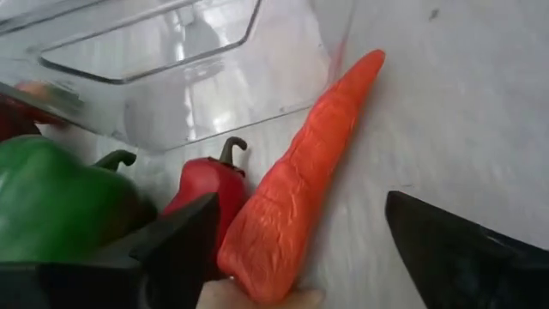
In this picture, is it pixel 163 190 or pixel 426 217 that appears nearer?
pixel 426 217

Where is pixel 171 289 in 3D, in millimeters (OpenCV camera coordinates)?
(-27, 33, 70)

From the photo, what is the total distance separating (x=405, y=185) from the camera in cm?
14.9

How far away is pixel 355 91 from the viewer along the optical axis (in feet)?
0.472

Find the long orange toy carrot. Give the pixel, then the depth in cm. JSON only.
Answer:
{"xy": [300, 193], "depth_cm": 12.6}

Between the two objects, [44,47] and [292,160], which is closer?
[292,160]

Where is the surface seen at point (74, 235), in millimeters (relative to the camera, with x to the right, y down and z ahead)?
(-78, 30, 105)

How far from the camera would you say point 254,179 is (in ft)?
0.534

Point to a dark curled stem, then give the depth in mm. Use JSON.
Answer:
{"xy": [227, 153], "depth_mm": 157}

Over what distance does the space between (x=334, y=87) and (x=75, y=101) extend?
0.190 meters

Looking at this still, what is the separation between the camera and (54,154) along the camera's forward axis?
4.43 inches

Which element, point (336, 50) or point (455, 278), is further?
point (336, 50)

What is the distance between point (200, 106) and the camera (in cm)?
18.7

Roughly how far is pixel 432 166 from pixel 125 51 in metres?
0.233

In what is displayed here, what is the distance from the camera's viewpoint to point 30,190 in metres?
0.101

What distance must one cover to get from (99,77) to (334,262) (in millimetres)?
213

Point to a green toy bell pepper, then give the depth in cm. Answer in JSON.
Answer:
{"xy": [51, 202], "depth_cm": 10.3}

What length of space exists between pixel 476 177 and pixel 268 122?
0.389 feet

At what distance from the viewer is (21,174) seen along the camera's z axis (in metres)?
0.102

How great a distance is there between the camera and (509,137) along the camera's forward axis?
149 millimetres
